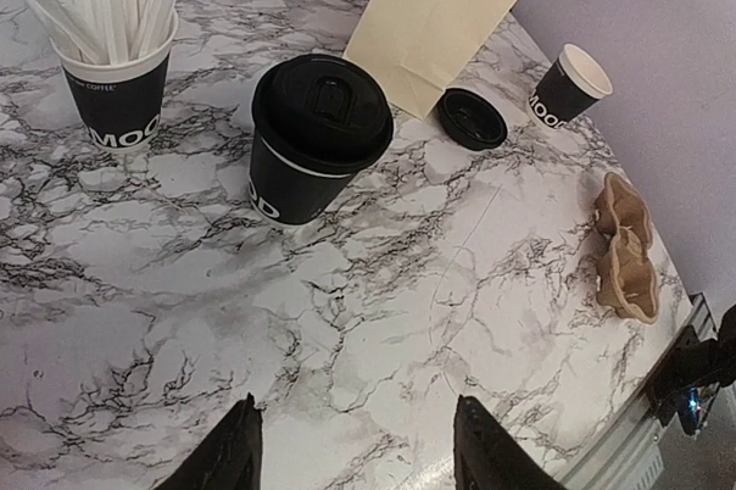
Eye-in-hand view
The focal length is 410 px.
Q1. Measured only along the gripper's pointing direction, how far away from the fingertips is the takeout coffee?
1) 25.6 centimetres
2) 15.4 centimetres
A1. 2

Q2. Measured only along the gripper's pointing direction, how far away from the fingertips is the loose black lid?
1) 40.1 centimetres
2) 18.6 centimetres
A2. 1

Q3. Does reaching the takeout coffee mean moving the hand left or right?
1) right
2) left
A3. 2

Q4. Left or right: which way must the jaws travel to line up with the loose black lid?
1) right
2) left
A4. 1

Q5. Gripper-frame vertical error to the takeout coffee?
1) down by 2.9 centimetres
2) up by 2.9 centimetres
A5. 2

